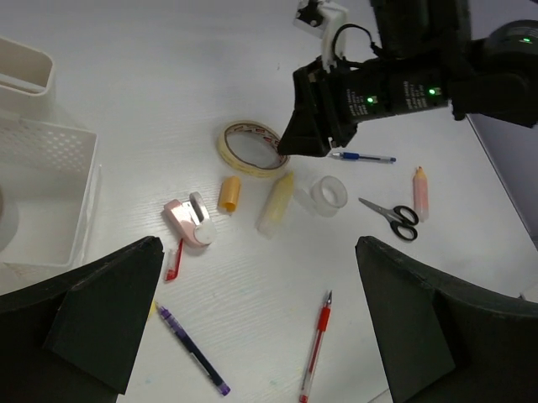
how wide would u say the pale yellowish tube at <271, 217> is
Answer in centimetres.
Maybe 2.9 centimetres.
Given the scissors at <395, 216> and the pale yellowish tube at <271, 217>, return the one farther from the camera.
That's the scissors.
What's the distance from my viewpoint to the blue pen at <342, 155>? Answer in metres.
Around 0.530 metres.
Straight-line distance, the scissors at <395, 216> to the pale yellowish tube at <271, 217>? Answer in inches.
roughly 8.9 inches
